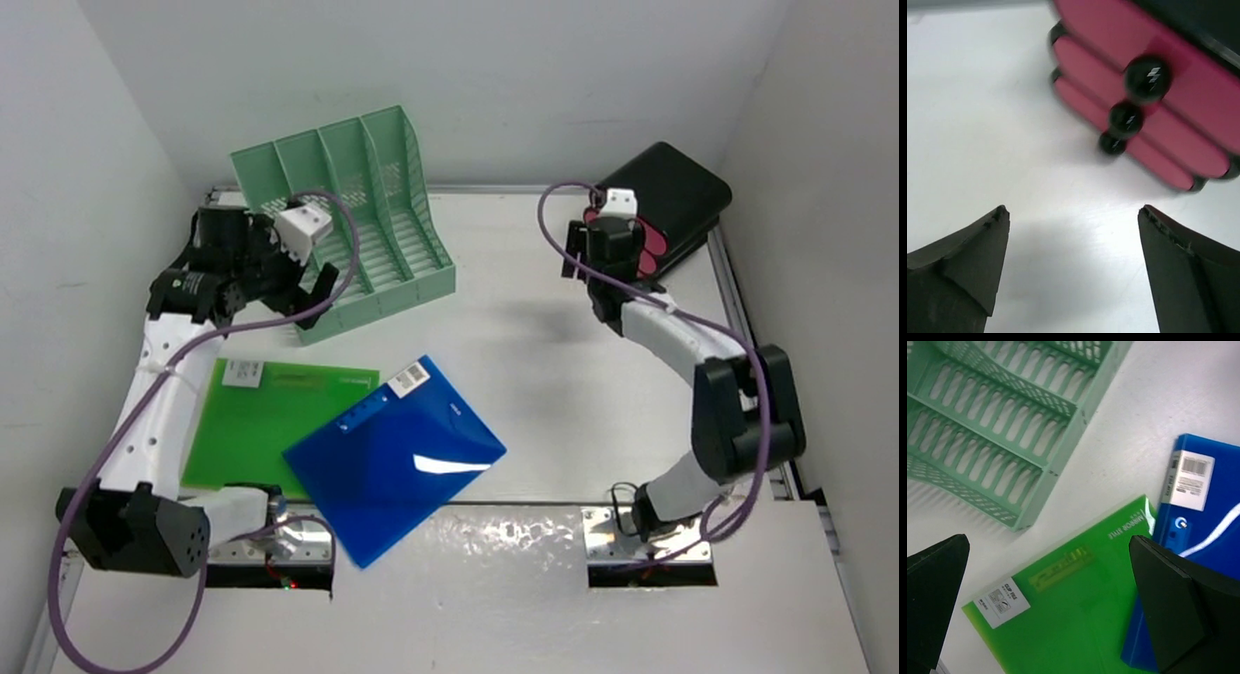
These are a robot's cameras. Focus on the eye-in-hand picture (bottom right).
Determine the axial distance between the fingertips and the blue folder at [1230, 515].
Looks like 13 centimetres.
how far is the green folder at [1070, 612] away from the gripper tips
About 27 centimetres from the green folder at [1070, 612].
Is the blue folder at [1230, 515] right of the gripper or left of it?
Right, as far as I can tell.
